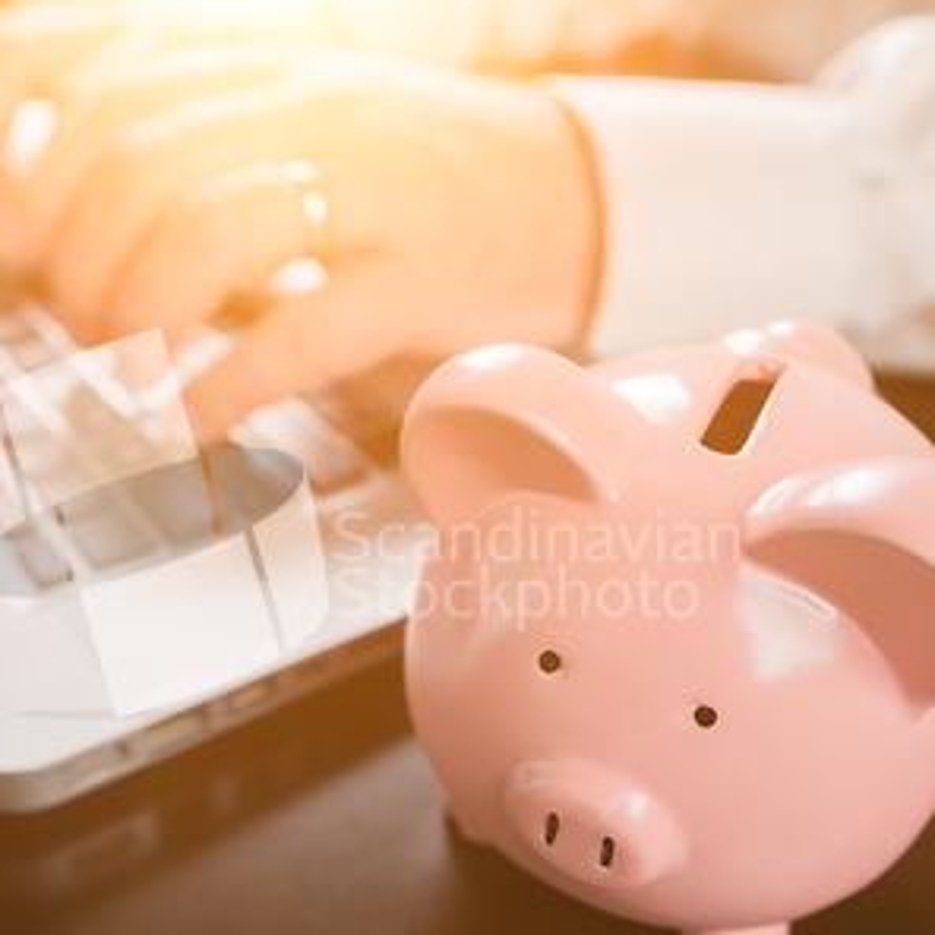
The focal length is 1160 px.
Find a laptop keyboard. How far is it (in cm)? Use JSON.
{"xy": [14, 339], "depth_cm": 33.4}
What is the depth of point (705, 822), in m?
0.175
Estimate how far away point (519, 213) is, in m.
0.306
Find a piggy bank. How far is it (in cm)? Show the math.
Pixel: (693, 627)
Edges: (497, 349), (876, 873)
Apparent size = √((876 − 497)² + (873 − 349)²) = 647 px
True size ≈ 9.7 cm
Distance from the camera = focal length × true size ÷ apparent size = 1160 × 9.7 ÷ 647 = 17.4 cm
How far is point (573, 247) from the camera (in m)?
0.316
